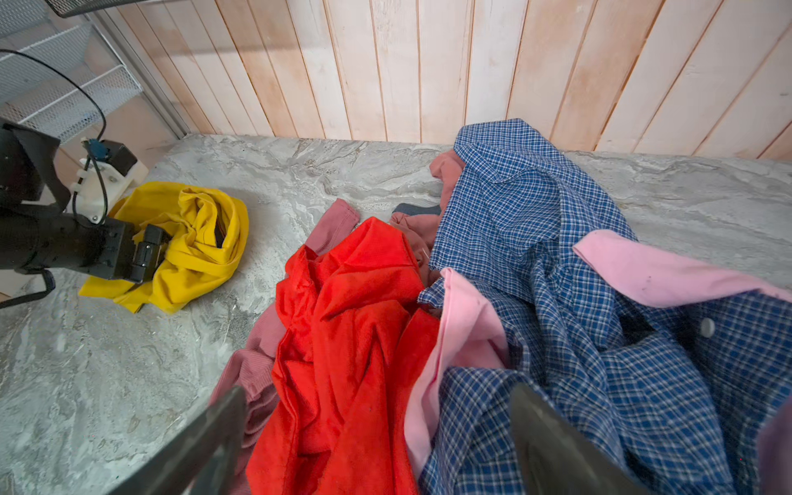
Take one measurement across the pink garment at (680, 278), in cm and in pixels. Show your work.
True size ≈ 3.6 cm
Edges: (671, 306), (687, 258)
Size in pixels = √((687 − 671)² + (306 − 258)²) = 51 px
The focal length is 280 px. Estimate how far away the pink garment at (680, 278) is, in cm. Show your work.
Depth = focal length × true size ÷ size in pixels = 280 × 3.6 ÷ 51 = 19.8 cm
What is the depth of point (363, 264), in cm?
27.0
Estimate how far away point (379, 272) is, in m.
0.24
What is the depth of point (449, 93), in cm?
45.0
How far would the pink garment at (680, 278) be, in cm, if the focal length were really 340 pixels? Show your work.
Depth = focal length × true size ÷ size in pixels = 340 × 3.6 ÷ 51 = 24.0 cm
